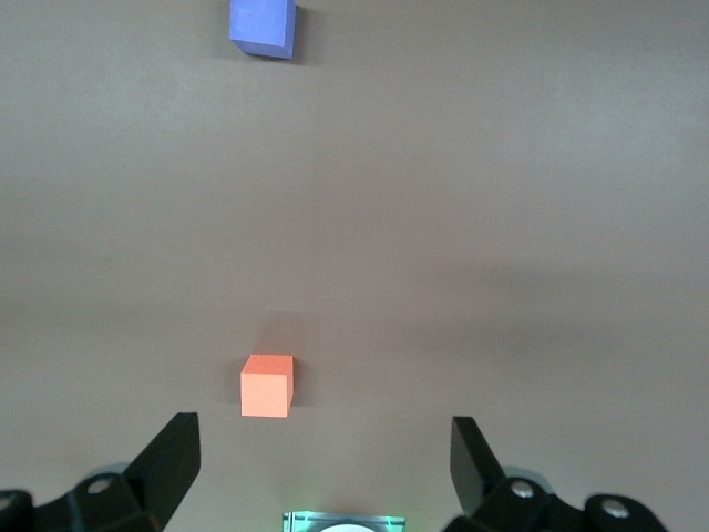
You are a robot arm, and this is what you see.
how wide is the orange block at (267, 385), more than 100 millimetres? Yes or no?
no

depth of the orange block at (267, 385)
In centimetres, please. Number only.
56.5

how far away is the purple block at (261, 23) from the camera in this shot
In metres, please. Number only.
0.458

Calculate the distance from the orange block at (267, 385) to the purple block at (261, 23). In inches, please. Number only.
17.0

